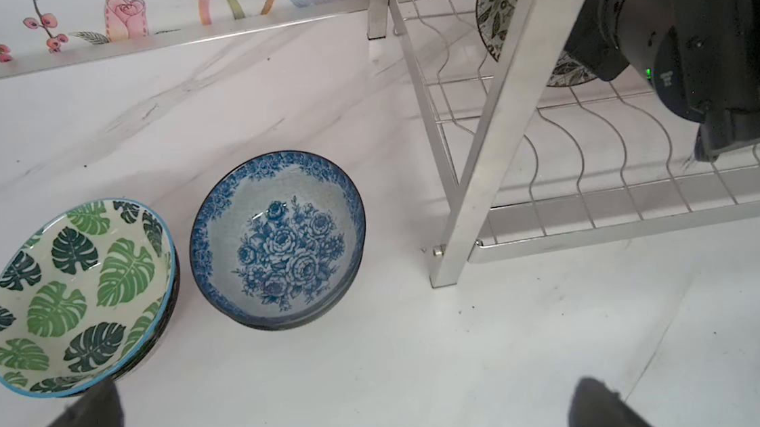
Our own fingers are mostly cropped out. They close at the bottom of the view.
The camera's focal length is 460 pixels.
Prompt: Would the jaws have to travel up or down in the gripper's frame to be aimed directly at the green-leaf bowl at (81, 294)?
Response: Down.

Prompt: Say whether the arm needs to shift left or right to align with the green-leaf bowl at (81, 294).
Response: Left.

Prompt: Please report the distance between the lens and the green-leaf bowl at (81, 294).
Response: 332 mm.

